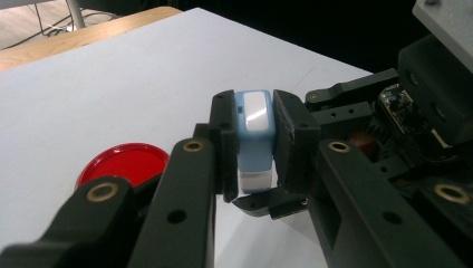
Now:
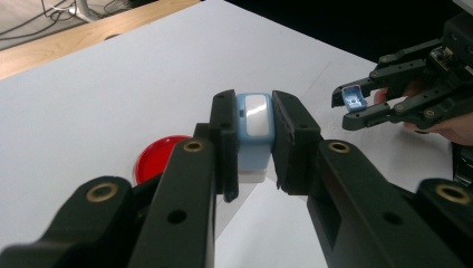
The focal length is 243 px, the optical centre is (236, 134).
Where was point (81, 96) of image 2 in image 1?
[37, 103]
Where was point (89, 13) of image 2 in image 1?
hidden
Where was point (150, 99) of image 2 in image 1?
[112, 106]
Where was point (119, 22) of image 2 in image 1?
[96, 32]
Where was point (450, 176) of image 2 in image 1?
hidden
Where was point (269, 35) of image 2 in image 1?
[250, 42]
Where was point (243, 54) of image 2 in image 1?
[221, 60]
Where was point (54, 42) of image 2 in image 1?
[22, 51]
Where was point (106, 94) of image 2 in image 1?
[65, 101]
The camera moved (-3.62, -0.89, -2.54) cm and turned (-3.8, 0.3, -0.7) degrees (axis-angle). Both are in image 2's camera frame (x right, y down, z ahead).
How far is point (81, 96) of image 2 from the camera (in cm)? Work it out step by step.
In image 1: (37, 103)
Lens distortion: small
With the camera's turn undone = (37, 103) rotated by (3.8, -0.3, 0.7) degrees = (33, 84)
Shift in x = 33 − 81 = -48 px
Pixels from centre = 33 − 236 = -203 px
Depth = (focal length × move right − pixels from centre × move ahead) ÷ shift = (243 × (-3.62) − (-203) × (-2.54)) ÷ (-48) = (-879.66 − 515.62) ÷ (-48) = -1395.28 ÷ (-48) = 29.1 cm
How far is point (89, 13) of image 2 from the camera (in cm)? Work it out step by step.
In image 1: hidden, so can't triangulate
Estimated depth ≈ 148.7 cm
